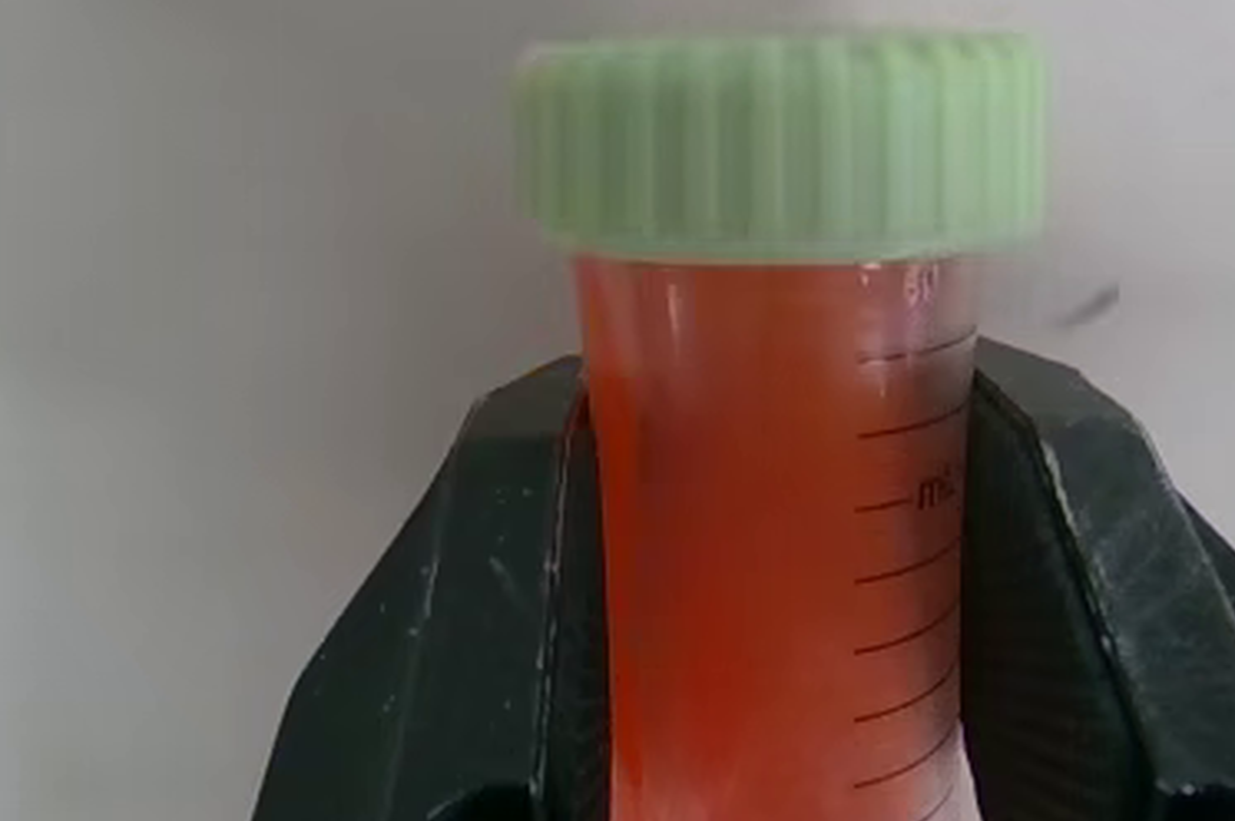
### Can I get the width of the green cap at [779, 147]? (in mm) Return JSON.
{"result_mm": 13}

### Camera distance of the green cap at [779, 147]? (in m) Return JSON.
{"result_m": 0.074}

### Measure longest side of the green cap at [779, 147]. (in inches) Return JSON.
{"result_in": 1.3}

